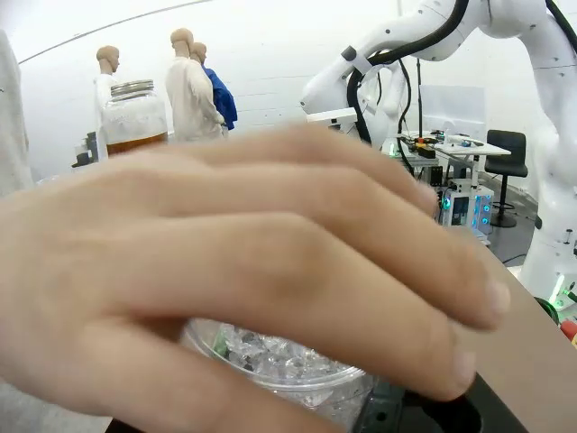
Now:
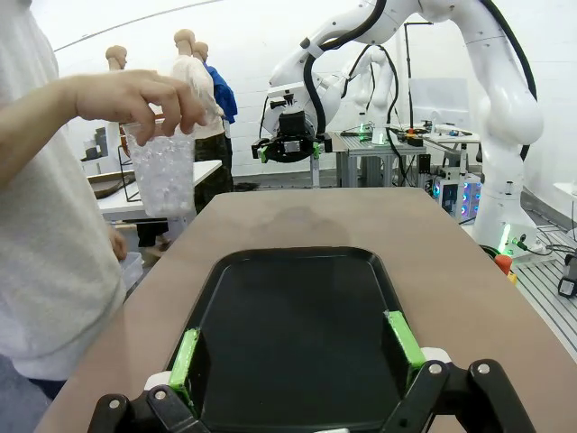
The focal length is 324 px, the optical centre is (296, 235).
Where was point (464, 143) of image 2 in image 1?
[477, 155]
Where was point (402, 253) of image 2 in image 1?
[477, 337]
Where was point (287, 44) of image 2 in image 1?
[288, 45]
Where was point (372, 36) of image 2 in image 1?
[435, 52]
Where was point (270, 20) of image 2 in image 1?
[272, 20]
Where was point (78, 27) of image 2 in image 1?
[70, 26]
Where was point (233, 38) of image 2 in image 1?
[232, 38]
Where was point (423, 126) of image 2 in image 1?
[432, 135]
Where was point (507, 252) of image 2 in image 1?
[558, 303]
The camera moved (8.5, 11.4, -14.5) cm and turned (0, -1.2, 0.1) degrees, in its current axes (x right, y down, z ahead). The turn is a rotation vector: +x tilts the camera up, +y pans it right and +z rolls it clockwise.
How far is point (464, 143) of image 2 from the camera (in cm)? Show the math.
Match in image 1: (477, 155)
Lens distortion: too large to triangulate
Estimated depth ≈ 227.8 cm
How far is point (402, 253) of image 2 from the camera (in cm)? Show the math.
Match in image 1: (477, 337)
Lens distortion: too large to triangulate
Estimated depth ≈ 54.3 cm
